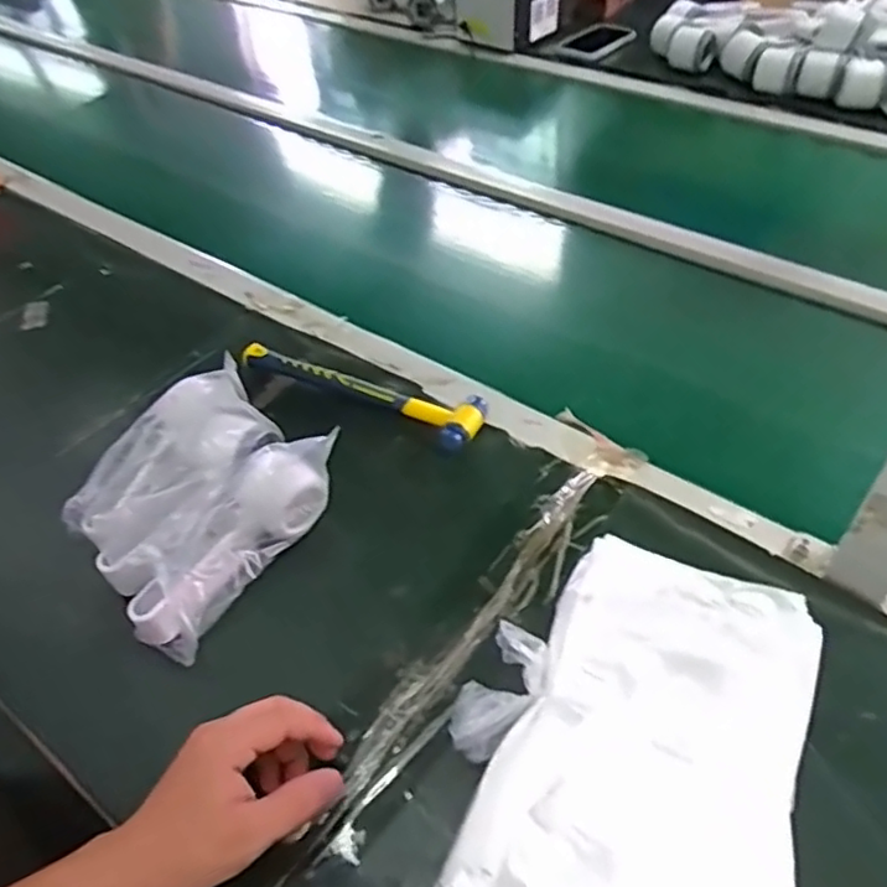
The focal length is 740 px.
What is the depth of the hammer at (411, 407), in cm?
68.7
